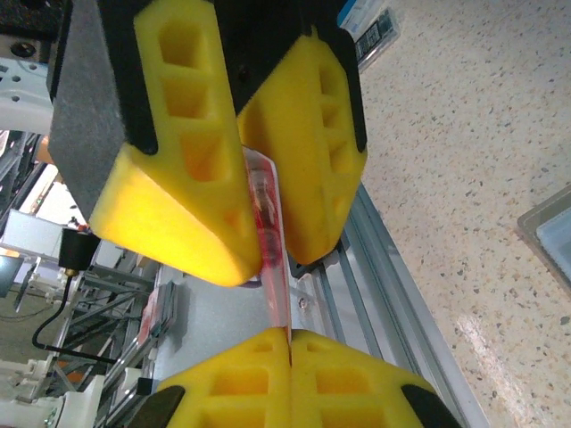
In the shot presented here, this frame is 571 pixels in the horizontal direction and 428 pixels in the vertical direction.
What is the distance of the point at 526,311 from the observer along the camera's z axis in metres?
0.191

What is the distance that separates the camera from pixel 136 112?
0.062m

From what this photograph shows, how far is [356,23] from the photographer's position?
47.1 centimetres

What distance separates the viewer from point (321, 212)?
0.098 metres

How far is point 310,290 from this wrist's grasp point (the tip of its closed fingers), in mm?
269

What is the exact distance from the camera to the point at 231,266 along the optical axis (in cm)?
7.6

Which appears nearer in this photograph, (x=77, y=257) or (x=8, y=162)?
(x=77, y=257)

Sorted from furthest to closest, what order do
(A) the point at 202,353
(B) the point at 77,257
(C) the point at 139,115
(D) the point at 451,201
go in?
(B) the point at 77,257, (A) the point at 202,353, (D) the point at 451,201, (C) the point at 139,115

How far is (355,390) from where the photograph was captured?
7.2 centimetres

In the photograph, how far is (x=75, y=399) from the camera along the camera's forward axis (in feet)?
2.603

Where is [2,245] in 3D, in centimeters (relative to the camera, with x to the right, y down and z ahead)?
(-260.4, 25.7, 316.0)

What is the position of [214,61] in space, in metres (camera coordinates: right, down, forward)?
(-0.015, -0.033, 0.074)

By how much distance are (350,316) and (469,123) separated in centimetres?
18.4

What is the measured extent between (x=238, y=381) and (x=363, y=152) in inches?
2.99

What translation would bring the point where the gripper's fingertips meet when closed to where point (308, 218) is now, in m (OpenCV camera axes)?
(0.005, -0.034, 0.009)

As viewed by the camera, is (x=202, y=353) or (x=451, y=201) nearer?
(x=451, y=201)

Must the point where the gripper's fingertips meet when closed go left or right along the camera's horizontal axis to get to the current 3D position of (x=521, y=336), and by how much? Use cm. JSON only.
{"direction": "right", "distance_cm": 12.7}

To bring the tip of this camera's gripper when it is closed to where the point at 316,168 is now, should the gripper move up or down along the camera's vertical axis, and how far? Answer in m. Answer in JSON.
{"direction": "up", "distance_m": 0.048}

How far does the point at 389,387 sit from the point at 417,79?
34.0cm

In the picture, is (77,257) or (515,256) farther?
(77,257)

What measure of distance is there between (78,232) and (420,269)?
121.7 cm

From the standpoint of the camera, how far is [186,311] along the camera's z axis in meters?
0.639

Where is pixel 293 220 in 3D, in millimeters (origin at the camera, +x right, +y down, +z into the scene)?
(2, 1, 106)

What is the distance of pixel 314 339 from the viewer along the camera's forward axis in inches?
3.27

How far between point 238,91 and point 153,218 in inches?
2.58

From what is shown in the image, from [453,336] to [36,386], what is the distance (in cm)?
300.0

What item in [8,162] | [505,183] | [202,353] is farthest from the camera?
[8,162]
